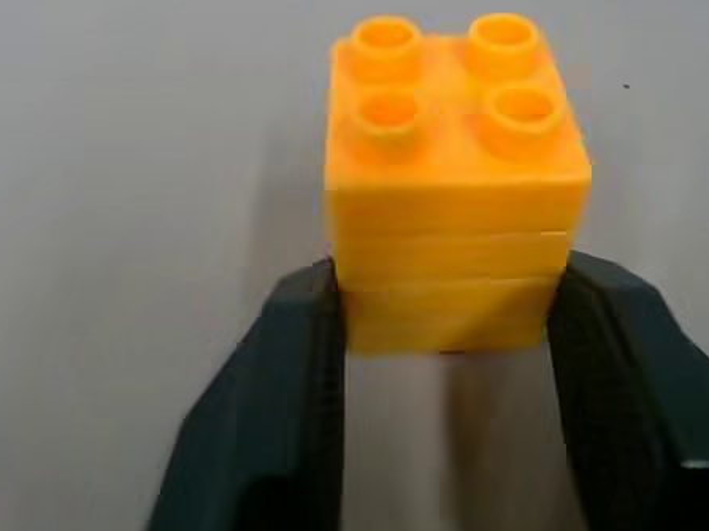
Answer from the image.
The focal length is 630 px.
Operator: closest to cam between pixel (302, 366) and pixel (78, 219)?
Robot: Pixel (302, 366) is in front.
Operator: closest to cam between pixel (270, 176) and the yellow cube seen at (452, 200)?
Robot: The yellow cube seen at (452, 200) is in front.
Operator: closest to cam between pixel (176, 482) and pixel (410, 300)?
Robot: Pixel (176, 482) is in front.
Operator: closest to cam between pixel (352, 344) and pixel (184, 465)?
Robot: Pixel (184, 465) is in front.
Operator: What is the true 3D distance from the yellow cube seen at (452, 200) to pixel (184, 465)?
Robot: ~4.2 centimetres
